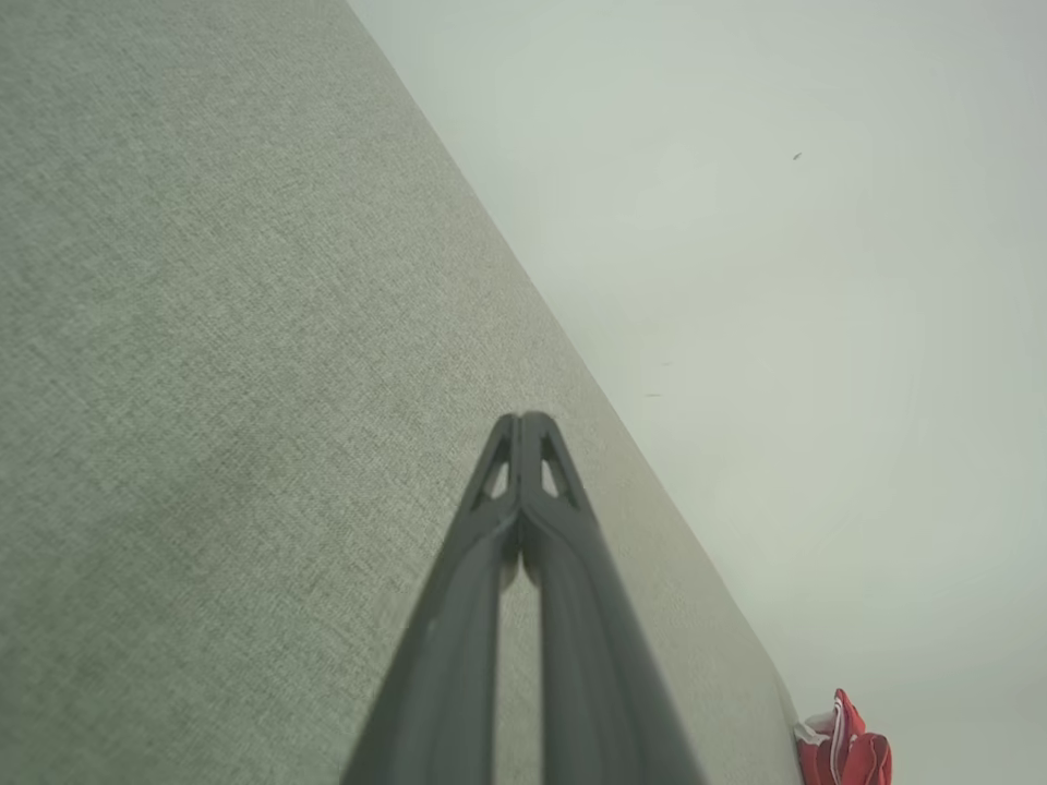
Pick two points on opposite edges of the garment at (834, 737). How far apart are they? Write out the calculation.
Real size ≈ 8.3 cm
Endpoints: (797, 737), (885, 737)
Apparent size = 885 - 797 = 88 px
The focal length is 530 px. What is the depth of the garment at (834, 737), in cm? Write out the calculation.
Depth = focal length × real size / apparent size = 530 × 8.3 / 88 = 50.0 cm
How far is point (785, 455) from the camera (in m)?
0.684
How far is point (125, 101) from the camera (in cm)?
17.6
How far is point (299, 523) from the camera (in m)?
0.166
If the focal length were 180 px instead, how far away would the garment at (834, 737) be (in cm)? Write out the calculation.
Depth = focal length × real size / apparent size = 180 × 8.3 / 88 = 17.0 cm
